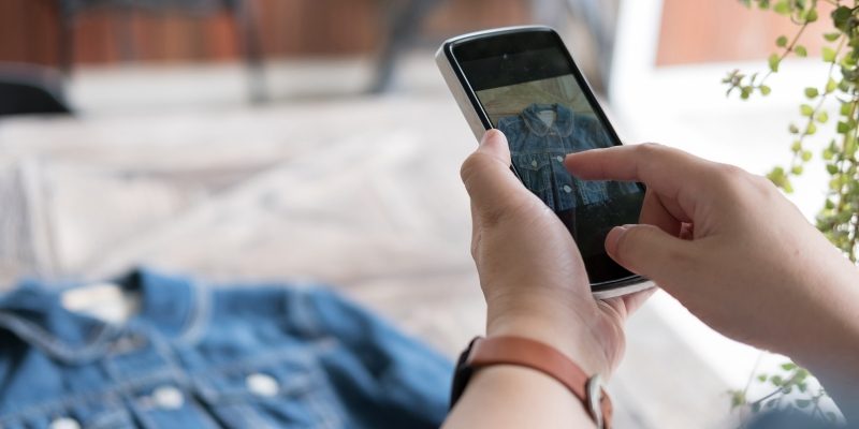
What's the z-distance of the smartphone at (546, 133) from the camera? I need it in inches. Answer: 24.5in
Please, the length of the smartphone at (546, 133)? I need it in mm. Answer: 132mm
